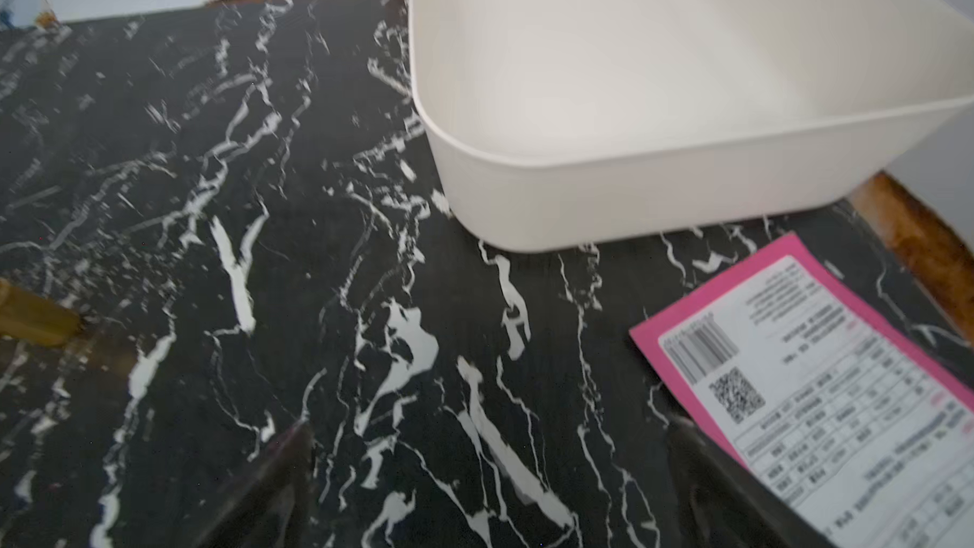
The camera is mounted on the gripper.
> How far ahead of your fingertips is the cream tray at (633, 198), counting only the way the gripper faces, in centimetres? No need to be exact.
9 cm
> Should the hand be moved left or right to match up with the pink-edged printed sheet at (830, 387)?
right
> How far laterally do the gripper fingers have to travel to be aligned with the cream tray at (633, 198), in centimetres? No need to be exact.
right 6 cm
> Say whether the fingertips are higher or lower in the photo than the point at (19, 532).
higher
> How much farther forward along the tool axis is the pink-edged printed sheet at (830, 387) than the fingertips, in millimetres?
53 mm
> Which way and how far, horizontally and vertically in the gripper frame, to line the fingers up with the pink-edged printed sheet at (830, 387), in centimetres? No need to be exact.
right 15 cm, down 4 cm
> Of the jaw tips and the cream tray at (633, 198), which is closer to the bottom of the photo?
the jaw tips
